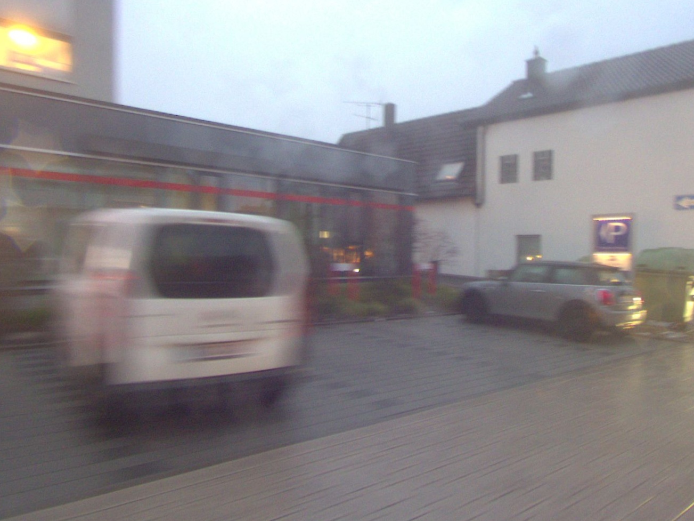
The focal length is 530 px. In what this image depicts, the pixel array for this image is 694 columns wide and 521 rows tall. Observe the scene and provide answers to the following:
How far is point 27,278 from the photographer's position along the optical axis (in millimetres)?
7747

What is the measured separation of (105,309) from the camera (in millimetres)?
3939

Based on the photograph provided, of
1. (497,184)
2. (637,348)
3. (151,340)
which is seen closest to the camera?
(151,340)

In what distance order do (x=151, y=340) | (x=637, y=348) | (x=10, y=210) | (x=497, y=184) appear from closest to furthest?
(x=151, y=340) → (x=637, y=348) → (x=10, y=210) → (x=497, y=184)

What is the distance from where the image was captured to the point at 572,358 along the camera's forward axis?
306 inches

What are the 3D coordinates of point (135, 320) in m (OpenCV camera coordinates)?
(-1.60, 0.44, 4.06)

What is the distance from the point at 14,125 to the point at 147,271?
7.83 meters

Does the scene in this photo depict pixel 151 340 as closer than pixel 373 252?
Yes

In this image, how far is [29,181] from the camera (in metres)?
11.3

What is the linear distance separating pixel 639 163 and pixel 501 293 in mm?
8158

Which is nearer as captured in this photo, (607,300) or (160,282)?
(160,282)

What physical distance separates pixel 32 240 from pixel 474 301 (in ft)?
27.4

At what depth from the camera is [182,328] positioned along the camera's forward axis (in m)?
4.16

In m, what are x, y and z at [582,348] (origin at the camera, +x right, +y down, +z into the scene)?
(3.87, 1.39, 8.54)

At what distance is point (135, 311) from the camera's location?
4052mm

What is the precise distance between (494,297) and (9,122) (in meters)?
9.90

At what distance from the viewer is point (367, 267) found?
51.0ft

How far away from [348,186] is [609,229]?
6.88 m

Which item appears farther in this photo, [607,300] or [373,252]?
[373,252]

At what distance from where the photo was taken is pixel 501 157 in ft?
62.3

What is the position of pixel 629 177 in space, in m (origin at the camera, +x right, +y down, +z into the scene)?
(8.65, -2.45, 15.94)

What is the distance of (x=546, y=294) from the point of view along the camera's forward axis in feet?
33.0

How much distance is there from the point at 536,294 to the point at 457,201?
10.4 meters
